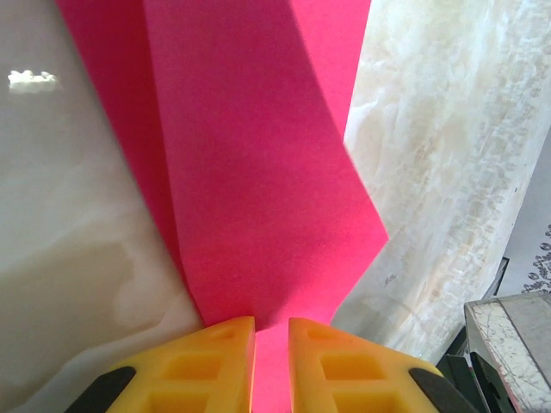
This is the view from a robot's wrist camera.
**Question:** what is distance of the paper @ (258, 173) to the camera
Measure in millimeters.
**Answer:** 78 mm

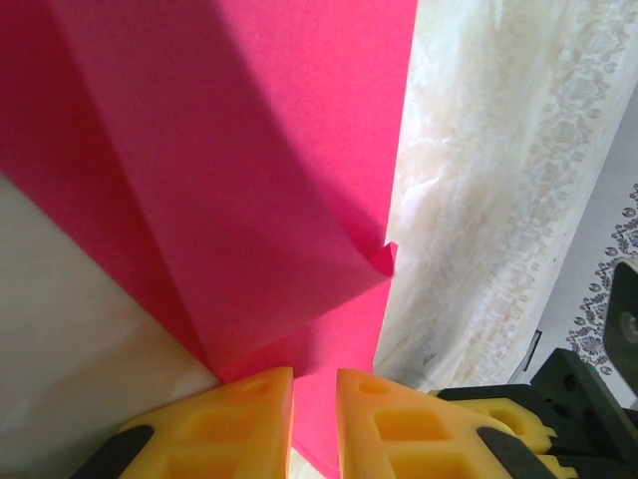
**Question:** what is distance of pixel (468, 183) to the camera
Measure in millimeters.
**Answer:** 147 mm

